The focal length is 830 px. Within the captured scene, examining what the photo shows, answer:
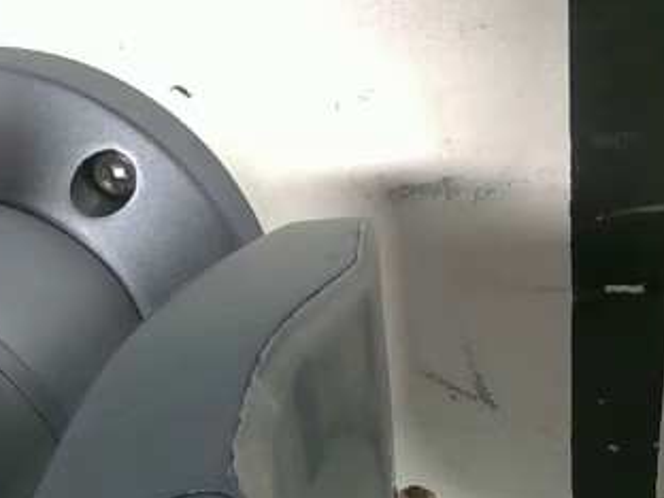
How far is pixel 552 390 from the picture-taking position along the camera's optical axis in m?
0.184

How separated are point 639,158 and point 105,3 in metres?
0.104

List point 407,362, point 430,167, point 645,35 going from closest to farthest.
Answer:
point 645,35 → point 430,167 → point 407,362

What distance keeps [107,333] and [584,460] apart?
0.113 metres

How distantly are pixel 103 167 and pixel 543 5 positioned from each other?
0.087m

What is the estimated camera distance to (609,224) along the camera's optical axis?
16.1 centimetres

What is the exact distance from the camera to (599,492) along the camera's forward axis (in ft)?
0.645

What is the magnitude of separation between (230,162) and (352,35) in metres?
0.037

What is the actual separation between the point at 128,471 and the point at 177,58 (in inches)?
4.07

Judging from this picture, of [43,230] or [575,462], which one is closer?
[43,230]

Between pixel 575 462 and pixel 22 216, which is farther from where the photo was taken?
pixel 575 462

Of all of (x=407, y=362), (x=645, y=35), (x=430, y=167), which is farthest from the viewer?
(x=407, y=362)

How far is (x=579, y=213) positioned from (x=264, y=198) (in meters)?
0.064

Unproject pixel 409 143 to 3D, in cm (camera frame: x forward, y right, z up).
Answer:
(16.2, 1.5, 2.0)

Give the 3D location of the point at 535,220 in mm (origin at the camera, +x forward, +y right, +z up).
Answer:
(164, 40, 6)

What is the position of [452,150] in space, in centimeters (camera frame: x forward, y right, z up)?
(16.0, 2.3, 1.9)

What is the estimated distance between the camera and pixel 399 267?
176mm

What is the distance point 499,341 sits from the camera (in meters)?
0.180

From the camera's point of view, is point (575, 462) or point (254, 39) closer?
point (254, 39)

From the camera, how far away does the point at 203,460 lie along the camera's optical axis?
0.077 m

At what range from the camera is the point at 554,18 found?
144mm

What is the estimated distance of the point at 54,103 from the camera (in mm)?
160

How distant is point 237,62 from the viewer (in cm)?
16.1
